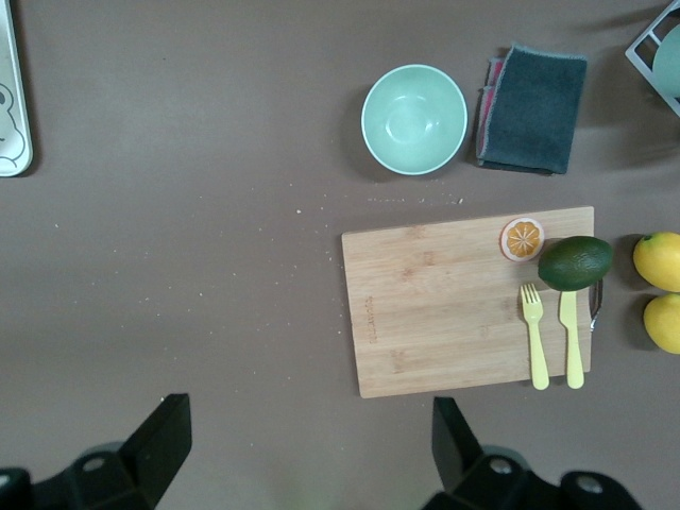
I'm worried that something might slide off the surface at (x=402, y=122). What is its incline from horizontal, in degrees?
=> 4
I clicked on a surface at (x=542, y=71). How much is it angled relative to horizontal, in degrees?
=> 4
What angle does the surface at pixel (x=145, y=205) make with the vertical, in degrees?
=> 90
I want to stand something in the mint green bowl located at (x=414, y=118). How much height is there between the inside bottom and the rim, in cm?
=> 4.0
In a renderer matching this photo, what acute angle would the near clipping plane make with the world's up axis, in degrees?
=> 78
